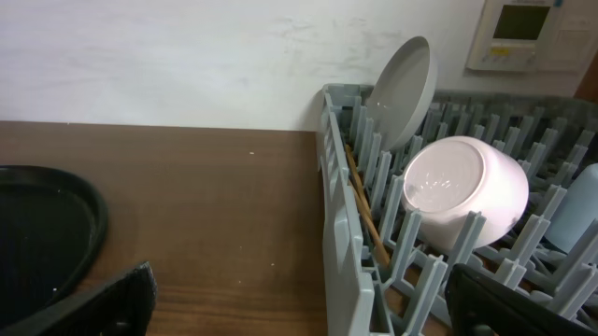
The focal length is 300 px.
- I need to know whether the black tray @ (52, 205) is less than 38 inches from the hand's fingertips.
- Yep.
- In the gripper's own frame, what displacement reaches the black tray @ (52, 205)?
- 12.1 inches left / 5.1 inches down / 9.8 inches forward.
